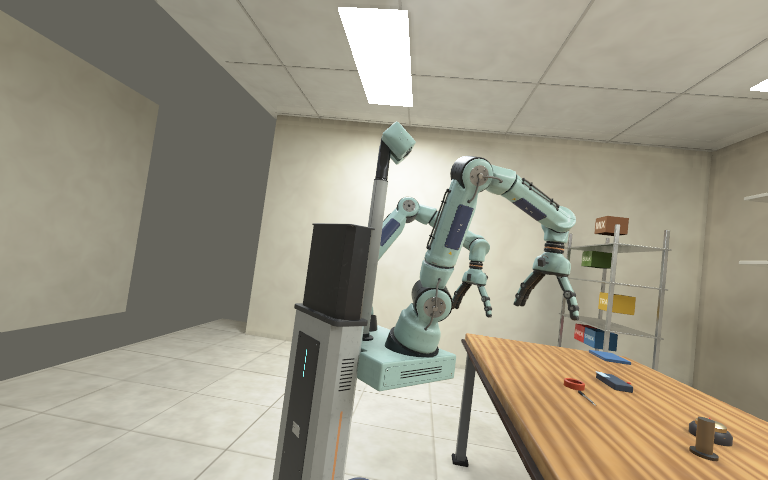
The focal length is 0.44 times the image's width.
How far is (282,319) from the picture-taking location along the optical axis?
457.0cm

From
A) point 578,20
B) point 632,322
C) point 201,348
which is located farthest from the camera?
point 632,322

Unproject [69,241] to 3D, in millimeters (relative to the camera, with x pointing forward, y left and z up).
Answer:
(4070, 3633, -17)

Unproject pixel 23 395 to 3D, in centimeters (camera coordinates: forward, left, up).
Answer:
(235.9, 241.4, -104.1)

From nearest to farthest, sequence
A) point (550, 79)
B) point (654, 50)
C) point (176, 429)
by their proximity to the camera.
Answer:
point (176, 429) < point (654, 50) < point (550, 79)

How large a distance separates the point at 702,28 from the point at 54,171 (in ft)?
19.244

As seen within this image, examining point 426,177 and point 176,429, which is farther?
point 426,177

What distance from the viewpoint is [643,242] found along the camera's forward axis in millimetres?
4172

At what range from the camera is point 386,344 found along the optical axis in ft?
3.736

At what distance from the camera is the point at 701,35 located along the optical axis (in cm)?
233.7

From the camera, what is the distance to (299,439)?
1.065 meters

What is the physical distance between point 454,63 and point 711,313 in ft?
12.776

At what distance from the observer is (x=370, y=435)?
242.0 cm

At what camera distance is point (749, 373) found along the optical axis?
3368 millimetres

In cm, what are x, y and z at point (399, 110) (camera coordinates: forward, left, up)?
(412.2, -18.1, 151.5)

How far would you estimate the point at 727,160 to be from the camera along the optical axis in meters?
3.920

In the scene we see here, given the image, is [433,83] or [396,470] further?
[433,83]

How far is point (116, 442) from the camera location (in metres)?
1.983

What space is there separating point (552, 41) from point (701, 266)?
3.373 metres

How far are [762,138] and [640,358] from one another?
2.591 meters

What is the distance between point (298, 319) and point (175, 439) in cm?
159.9

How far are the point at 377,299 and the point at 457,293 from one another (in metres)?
2.939

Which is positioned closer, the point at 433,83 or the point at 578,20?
the point at 578,20
